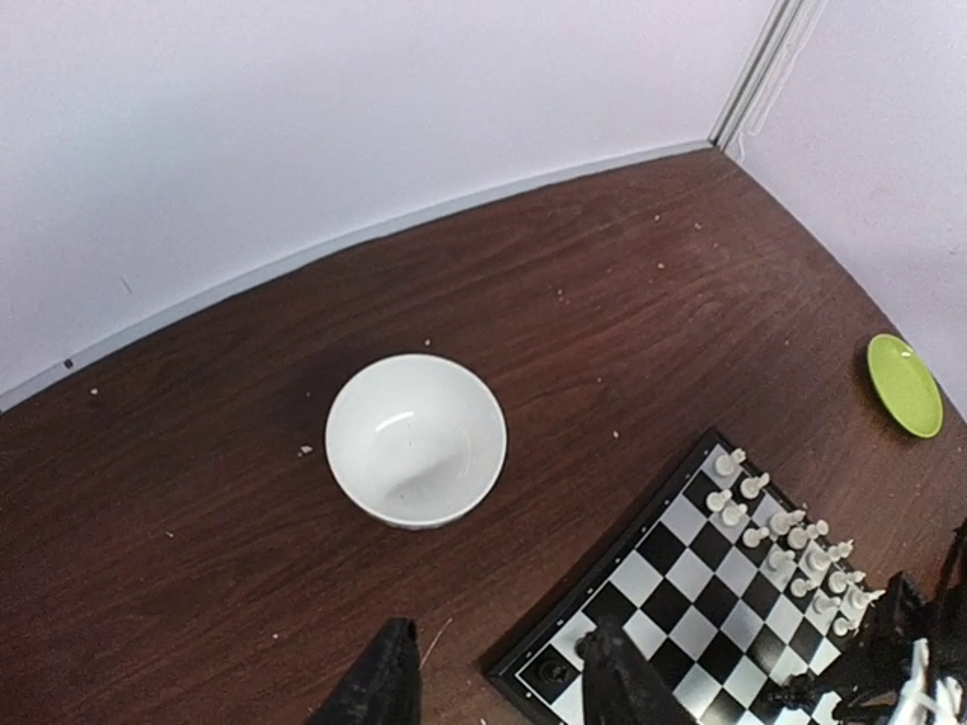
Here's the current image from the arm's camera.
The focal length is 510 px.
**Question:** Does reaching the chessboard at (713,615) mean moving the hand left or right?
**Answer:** Right

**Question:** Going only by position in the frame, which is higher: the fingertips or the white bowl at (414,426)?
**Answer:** The white bowl at (414,426)

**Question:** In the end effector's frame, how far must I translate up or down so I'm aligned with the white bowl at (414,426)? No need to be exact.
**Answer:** 97 millimeters down

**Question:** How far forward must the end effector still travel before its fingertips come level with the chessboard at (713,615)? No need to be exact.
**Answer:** Roughly 170 millimeters

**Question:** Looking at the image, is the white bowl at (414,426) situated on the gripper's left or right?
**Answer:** Left

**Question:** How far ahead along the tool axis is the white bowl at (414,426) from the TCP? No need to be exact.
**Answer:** Roughly 257 millimeters

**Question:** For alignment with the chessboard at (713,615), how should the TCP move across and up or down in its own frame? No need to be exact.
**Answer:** 162 millimeters right, 216 millimeters down

